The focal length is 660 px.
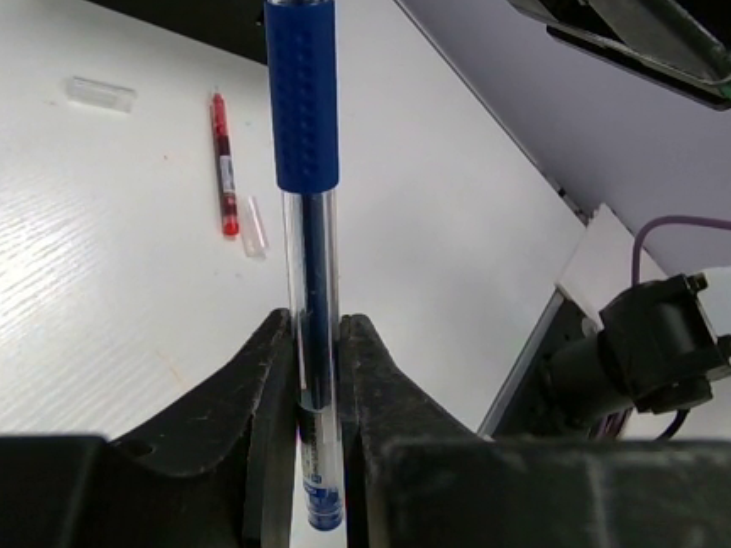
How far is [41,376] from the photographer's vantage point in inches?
12.50

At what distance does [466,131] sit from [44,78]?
404mm

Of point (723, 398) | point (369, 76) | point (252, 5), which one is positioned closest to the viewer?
point (252, 5)

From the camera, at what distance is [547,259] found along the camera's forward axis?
25.42 inches

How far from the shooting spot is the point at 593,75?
0.698 m

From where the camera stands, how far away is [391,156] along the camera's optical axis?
0.569 m

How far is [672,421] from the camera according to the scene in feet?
2.055

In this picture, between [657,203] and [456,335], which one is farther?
[657,203]

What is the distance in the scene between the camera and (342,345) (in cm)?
12.1

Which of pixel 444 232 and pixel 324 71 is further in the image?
pixel 444 232

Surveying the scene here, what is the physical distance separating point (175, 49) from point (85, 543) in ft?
1.572

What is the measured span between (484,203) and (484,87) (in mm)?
202

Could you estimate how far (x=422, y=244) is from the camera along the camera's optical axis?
54.1cm

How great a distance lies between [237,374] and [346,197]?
0.413m

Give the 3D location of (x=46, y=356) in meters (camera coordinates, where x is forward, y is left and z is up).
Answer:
(0.323, 0.158, -0.041)

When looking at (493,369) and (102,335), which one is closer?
(102,335)

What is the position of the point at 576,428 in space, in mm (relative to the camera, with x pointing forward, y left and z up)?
(537, -168, -124)

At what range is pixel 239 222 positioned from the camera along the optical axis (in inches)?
17.08

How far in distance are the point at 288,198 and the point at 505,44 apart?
68.2 centimetres

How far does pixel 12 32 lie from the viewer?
15.40 inches

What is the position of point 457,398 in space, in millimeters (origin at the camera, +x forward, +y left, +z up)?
(485, -67, -90)

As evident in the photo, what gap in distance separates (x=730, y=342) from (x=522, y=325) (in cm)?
17.5

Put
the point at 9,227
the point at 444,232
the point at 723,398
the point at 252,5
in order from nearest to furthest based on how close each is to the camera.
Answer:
the point at 9,227, the point at 252,5, the point at 444,232, the point at 723,398
